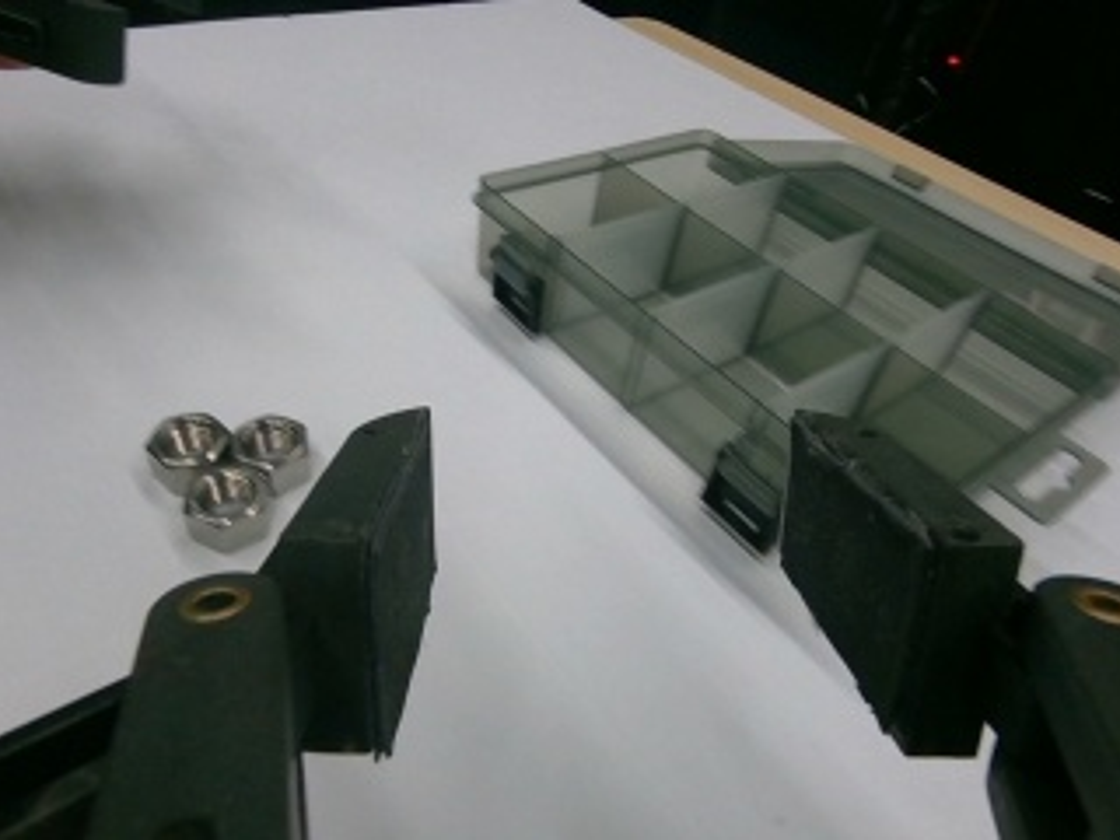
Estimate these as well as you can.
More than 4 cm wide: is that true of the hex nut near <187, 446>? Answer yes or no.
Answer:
no
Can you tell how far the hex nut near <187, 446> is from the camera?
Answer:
Estimated at 0.220 m.
